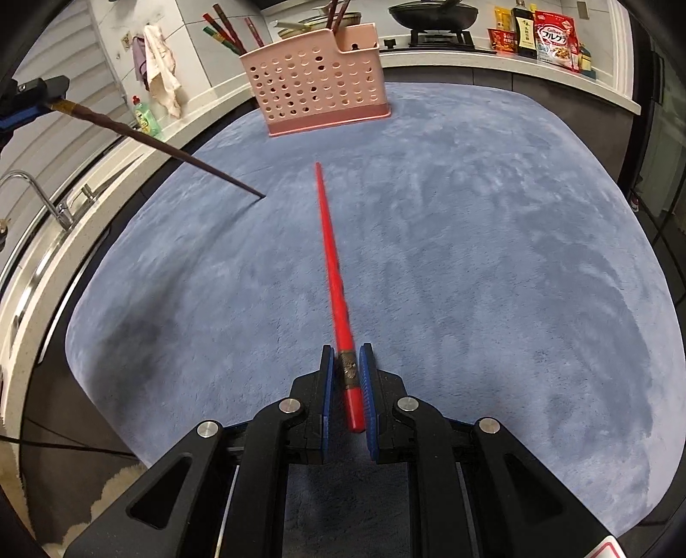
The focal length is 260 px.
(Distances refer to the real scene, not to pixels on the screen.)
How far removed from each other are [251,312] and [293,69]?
31.2 cm

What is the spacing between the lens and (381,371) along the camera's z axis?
0.099 m

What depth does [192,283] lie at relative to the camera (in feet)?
0.621

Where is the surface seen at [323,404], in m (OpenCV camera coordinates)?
(-0.007, 0.038, 0.082)

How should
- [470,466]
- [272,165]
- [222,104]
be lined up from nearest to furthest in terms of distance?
1. [470,466]
2. [272,165]
3. [222,104]

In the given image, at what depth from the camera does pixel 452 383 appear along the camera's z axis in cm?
11.1

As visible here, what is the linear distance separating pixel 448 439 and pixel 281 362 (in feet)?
0.319

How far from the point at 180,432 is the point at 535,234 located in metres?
0.262

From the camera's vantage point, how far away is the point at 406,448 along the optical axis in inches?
2.58

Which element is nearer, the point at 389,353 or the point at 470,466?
the point at 470,466

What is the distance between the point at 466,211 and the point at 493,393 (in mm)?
126

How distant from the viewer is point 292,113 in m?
0.314

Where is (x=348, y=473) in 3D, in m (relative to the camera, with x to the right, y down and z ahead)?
(0.002, 0.081, 0.097)

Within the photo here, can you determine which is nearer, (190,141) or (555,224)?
(555,224)

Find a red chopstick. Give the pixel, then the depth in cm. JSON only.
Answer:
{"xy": [332, 262], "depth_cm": 16.6}

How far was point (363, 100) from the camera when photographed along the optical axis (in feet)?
0.947

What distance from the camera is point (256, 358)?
5.51 inches

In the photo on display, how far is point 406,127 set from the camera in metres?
0.271

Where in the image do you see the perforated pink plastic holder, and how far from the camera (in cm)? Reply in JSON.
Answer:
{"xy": [315, 84], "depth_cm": 27.0}
